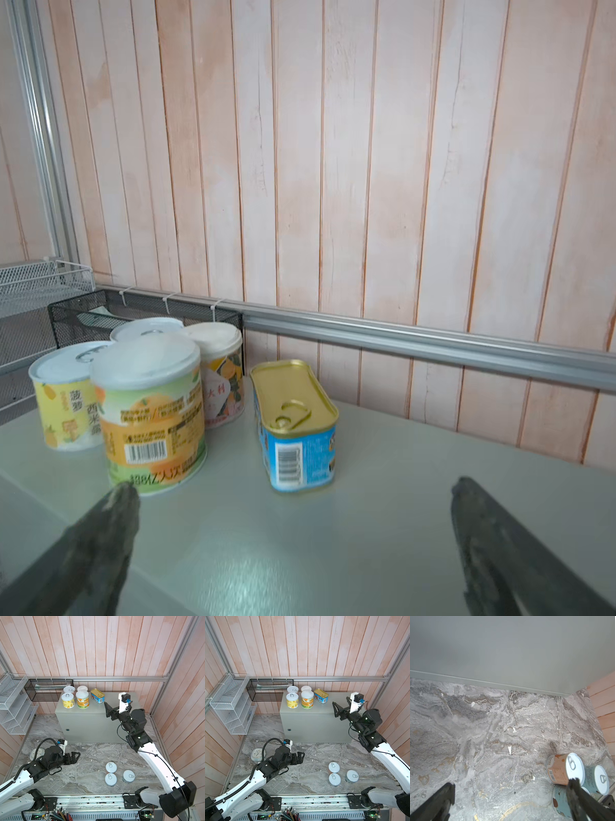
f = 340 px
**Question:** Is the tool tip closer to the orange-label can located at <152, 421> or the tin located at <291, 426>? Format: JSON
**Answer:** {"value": "tin"}

